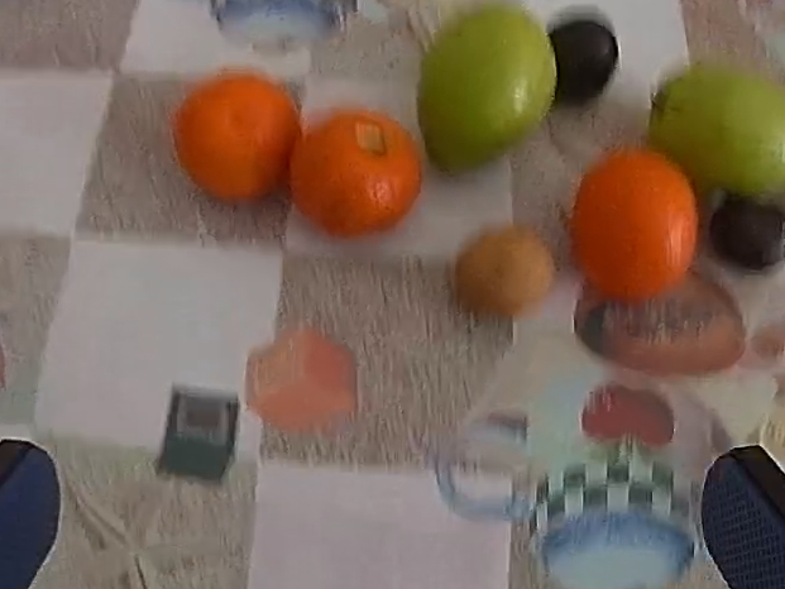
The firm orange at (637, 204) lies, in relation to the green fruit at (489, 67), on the right side of it in the image.
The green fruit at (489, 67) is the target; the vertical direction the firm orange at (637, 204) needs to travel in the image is up.
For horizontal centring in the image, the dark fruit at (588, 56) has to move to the left.
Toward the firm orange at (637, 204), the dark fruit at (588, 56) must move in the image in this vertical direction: down.
